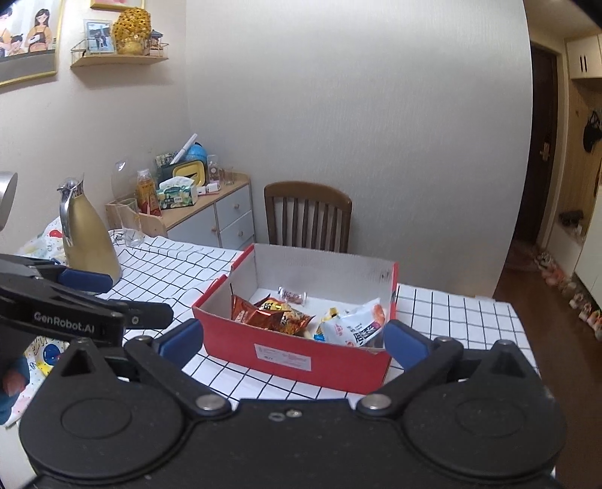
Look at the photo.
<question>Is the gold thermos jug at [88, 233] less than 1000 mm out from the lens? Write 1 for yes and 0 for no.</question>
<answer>1</answer>
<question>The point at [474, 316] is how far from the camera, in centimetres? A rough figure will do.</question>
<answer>Roughly 48 cm.</answer>
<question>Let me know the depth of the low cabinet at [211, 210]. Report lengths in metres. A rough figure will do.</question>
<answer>Roughly 1.08 m.</answer>
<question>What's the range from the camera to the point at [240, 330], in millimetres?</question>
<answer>Roughly 358 mm.</answer>
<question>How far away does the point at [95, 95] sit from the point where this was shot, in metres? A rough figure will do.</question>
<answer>Roughly 0.73 m.</answer>
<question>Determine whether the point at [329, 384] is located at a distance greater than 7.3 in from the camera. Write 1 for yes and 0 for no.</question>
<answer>1</answer>
